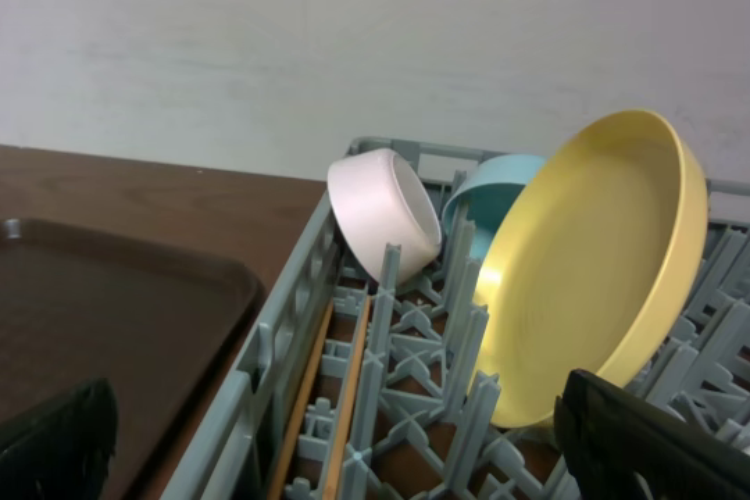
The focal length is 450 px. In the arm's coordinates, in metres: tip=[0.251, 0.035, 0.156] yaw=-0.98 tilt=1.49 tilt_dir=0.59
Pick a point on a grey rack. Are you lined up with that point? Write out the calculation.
Grey rack: at (709, 379)
Going straight down, the gripper lands: below the picture
Error right in the picture ≈ 0.279 m
Error up in the picture ≈ 0.173 m
Picture right, in the arm's axes = (cos(yaw), sin(yaw)) = (cos(-0.98), sin(-0.98)) = (0.557, -0.830)
Picture up, in the arm's axes = (-sin(yaw), cos(yaw)) = (0.830, 0.557)
Move = error right * picture right + error up * picture up = 0.279 * (0.557, -0.830) + 0.173 * (0.830, 0.557) = (0.299, -0.135) m
Goal = tip + move = (0.251, 0.035) + (0.299, -0.135) = (0.550, -0.100) m
Distance to move = sqrt(0.299^2 + (-0.135)^2) = 0.328 m
Lined up (within 0.02 m)? 0.328 >= 0.02, so no
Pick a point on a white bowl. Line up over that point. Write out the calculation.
White bowl: at (384, 213)
Going straight down, the gripper lands: below the picture
Error right in the picture ≈ 0.041 m
Error up in the picture ≈ 0.248 m
Picture right, in the arm's axes = (cos(yaw), sin(yaw)) = (cos(-0.98), sin(-0.98)) = (0.557, -0.830)
Picture up, in the arm's axes = (-sin(yaw), cos(yaw)) = (0.830, 0.557)
Move = error right * picture right + error up * picture up = 0.041 * (0.557, -0.830) + 0.248 * (0.830, 0.557) = (0.229, 0.104) m
Goal = tip + move = (0.251, 0.035) + (0.229, 0.104) = (0.480, 0.139) m
Distance to move = sqrt(0.229^2 + 0.104^2) = 0.252 m
Already lined up (within 0.02 m)? 0.252 >= 0.02, so no
